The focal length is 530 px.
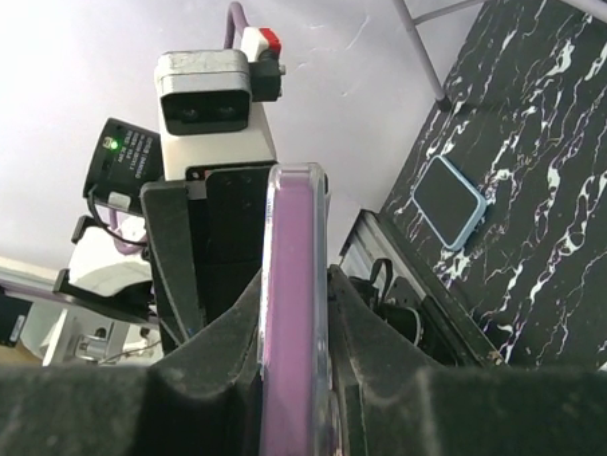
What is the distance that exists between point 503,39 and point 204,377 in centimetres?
72.1

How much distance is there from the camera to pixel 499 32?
692 millimetres

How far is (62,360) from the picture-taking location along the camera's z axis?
100.1 centimetres

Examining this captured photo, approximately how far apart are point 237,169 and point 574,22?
484 millimetres

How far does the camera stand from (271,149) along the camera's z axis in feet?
0.920

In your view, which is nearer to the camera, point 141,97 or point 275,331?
point 275,331

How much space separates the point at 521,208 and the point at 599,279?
132mm

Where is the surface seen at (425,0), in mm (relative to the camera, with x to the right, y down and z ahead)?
(185, -345, 779)

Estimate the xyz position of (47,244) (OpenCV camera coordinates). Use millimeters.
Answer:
(-419, 27, 860)

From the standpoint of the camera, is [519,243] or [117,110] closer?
[519,243]

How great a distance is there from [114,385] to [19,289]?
92.0 centimetres

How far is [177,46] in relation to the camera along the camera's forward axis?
0.755 meters

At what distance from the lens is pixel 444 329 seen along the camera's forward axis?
2.051 feet

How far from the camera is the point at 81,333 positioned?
104.6 cm

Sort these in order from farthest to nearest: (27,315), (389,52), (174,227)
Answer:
1. (27,315)
2. (389,52)
3. (174,227)

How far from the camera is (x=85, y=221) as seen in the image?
582 millimetres

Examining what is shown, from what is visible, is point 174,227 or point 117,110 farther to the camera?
point 117,110

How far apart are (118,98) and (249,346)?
29.98 inches

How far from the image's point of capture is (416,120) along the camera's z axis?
83.5 cm

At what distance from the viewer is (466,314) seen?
594 mm

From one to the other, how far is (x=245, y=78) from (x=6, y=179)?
71.0cm

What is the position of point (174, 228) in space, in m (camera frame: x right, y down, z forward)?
(-0.061, 0.000, 0.250)

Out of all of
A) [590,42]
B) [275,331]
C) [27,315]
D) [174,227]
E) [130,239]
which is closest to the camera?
[275,331]
